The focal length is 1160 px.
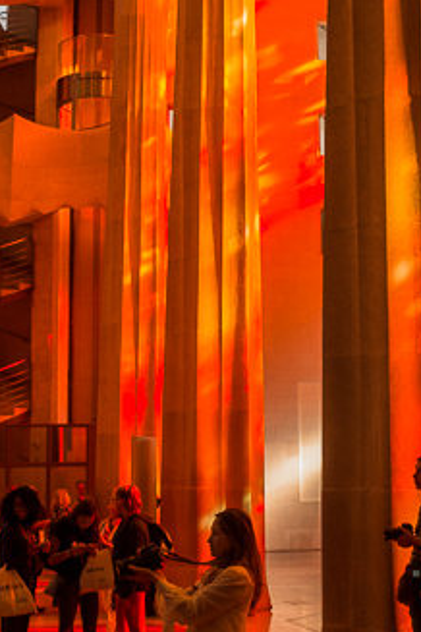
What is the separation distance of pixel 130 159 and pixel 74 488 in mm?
7039

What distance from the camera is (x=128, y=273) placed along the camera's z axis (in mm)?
20351

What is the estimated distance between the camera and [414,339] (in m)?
8.07

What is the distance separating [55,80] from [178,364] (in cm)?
1507

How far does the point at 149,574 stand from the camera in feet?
14.6

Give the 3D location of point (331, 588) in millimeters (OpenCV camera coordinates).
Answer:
(839, 1892, 8064)

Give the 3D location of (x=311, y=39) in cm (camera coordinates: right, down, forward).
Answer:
(234, -637, 2664)

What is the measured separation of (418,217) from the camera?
8257mm

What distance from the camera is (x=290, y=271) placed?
2588cm

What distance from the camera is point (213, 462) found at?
1456cm

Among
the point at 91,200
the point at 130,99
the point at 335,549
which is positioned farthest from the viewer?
the point at 91,200

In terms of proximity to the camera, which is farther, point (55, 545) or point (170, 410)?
point (170, 410)

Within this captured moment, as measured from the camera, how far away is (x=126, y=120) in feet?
67.6

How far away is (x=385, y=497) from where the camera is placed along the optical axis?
7.86 meters

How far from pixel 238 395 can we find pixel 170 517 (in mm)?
1797

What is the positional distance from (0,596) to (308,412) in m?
17.7

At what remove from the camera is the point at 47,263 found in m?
26.9

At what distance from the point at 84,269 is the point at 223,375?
41.6ft

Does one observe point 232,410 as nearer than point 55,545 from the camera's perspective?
No

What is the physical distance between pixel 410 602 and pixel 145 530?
7.34 feet

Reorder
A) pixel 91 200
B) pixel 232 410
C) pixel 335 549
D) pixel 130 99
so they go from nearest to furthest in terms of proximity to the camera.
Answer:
pixel 335 549 < pixel 232 410 < pixel 130 99 < pixel 91 200

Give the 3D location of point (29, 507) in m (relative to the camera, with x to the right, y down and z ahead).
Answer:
(-1.24, 1.32, 8.10)

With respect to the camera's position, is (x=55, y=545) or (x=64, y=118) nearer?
(x=55, y=545)
